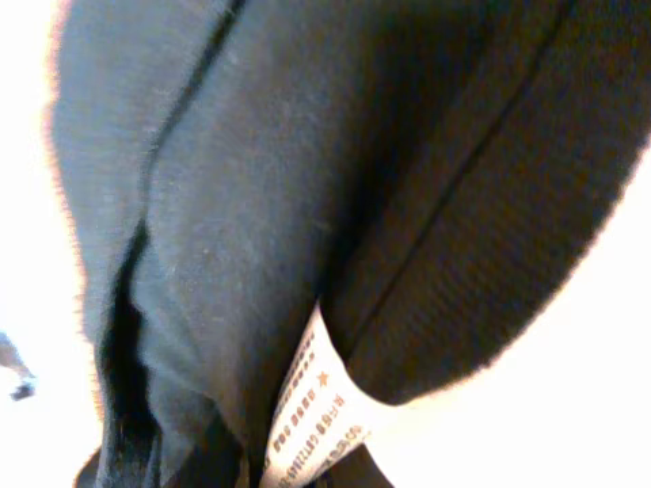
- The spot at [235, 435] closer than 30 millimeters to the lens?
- no
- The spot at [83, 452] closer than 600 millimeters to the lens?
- yes
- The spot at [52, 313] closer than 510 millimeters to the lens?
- yes
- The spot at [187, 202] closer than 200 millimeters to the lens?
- yes
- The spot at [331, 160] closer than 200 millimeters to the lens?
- yes
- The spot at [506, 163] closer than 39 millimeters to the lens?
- no
